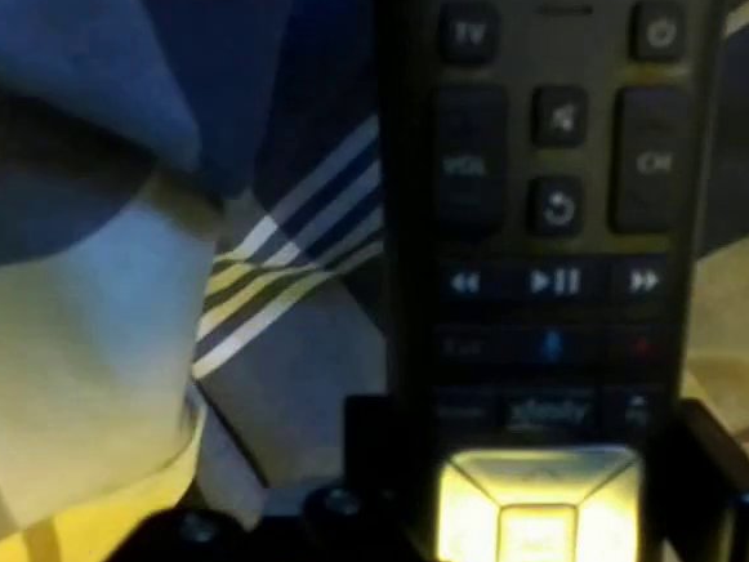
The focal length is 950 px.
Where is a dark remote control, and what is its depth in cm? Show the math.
Pixel: (545, 8)
Endpoints: (384, 183), (701, 183)
Apparent size = 701 − 384 = 317 px
Actual size ≈ 4.5 cm
Distance = focal length × actual size ÷ apparent size = 950 × 4.5 ÷ 317 = 13.5 cm
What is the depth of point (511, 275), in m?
0.138
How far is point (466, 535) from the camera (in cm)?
15.2
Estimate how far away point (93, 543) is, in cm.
26.1
